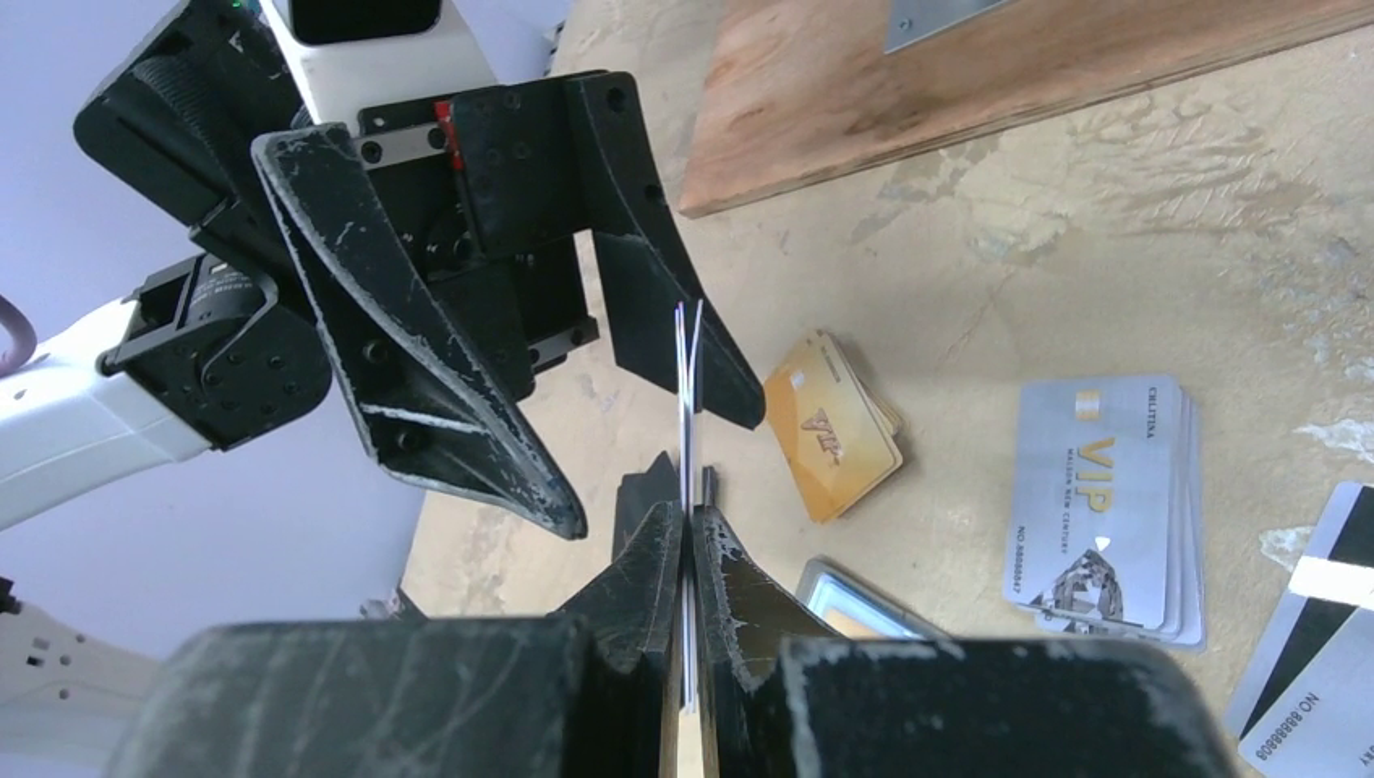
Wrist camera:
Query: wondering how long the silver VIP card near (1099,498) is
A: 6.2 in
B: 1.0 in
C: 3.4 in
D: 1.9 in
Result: C
